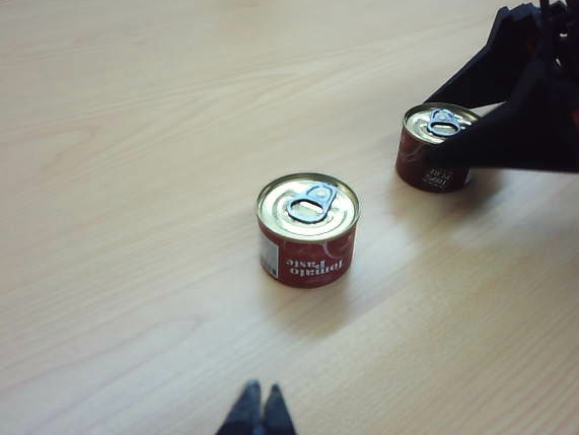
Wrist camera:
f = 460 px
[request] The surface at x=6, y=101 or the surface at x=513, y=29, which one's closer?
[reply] the surface at x=513, y=29
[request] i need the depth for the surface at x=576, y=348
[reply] 217 millimetres
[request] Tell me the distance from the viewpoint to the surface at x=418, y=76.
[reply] 438 millimetres
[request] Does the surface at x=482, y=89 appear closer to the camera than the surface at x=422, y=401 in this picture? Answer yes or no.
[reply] no
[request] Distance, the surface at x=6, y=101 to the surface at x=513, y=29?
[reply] 395 millimetres
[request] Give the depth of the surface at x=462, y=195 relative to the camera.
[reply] 304 millimetres
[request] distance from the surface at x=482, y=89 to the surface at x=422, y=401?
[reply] 224 millimetres
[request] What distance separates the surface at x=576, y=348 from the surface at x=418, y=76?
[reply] 297 millimetres
